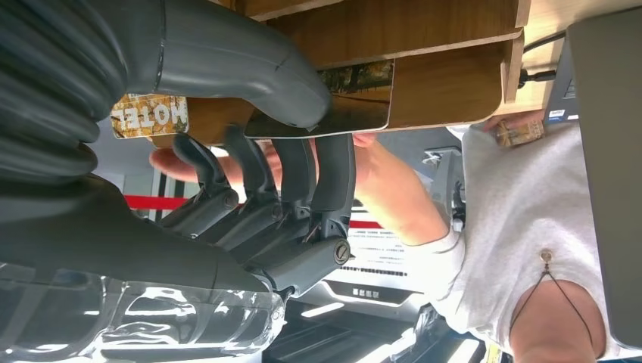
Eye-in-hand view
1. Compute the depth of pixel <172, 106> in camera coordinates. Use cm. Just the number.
15.7
